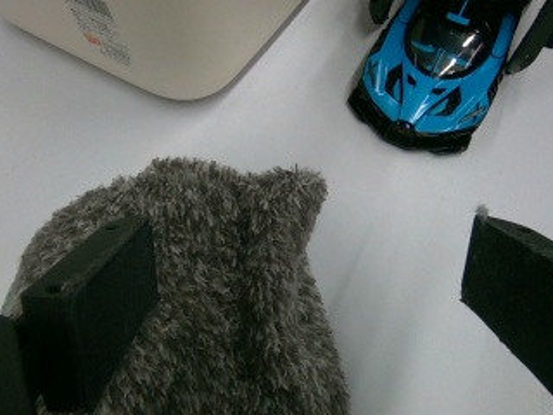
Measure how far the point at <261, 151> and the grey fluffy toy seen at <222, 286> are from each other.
Best guess: 8 centimeters.

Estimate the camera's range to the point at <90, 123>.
It's about 20 centimeters away.

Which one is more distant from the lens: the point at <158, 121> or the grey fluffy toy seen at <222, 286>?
The more distant is the point at <158, 121>.

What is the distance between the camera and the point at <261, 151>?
The camera is 20 centimeters from the point at <261, 151>.

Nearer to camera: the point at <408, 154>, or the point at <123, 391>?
The point at <123, 391> is nearer.

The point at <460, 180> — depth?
About 19 centimeters from the camera.

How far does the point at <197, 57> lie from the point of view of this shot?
Close to 17 centimeters.

